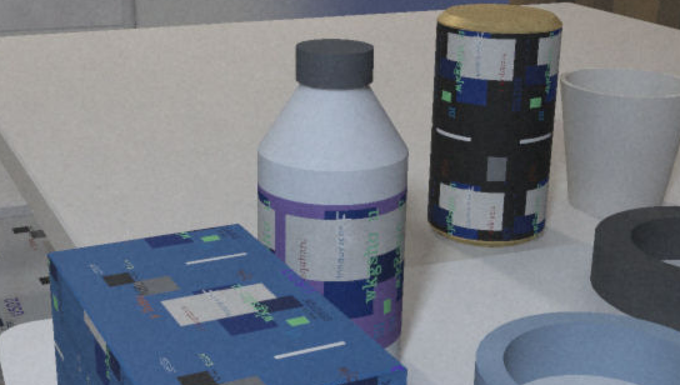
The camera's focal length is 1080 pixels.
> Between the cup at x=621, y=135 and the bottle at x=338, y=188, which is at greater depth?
It would be the cup.
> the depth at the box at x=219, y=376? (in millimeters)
It's about 299 mm away.
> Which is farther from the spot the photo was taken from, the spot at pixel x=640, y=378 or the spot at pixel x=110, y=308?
My answer is the spot at pixel x=640, y=378.
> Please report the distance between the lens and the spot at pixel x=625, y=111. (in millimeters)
Somewhere near 599 mm.
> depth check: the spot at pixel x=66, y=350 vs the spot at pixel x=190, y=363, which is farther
The spot at pixel x=66, y=350.
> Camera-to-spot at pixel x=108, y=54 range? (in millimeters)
1038 mm from the camera.
